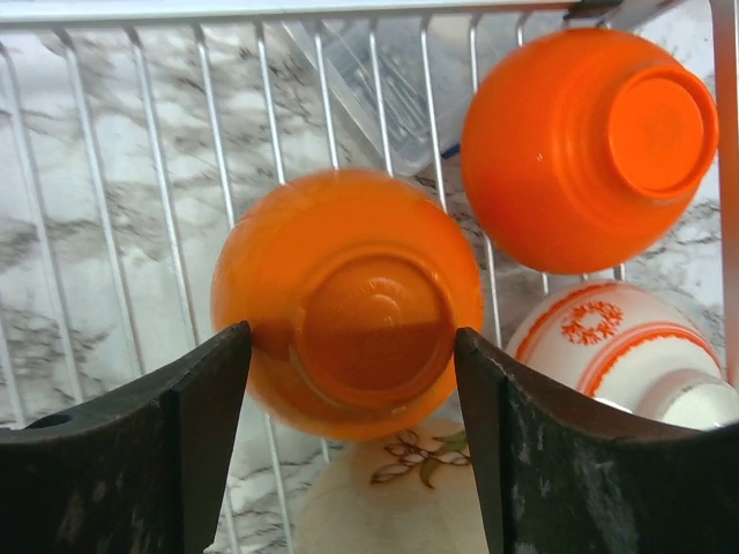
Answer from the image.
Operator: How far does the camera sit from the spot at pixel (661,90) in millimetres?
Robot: 161
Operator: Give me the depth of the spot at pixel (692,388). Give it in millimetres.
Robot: 173
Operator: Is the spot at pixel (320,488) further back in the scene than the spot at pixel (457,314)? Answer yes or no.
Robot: Yes.
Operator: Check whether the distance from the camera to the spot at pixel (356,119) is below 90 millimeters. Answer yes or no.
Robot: No.
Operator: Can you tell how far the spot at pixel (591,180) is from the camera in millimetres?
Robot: 169
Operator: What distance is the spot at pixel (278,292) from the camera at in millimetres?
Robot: 143
